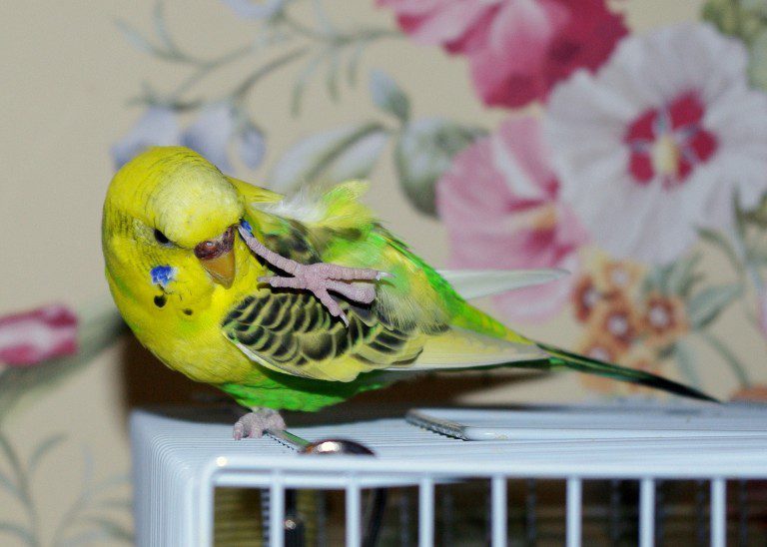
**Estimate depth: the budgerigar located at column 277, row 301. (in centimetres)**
About 32.1 cm.

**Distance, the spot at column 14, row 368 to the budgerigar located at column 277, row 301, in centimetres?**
approx 12.9 cm

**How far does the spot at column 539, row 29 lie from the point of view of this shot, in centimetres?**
I'd say 44.5 cm.

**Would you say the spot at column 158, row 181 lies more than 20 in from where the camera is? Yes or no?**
No

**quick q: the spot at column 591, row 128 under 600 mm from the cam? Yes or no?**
Yes

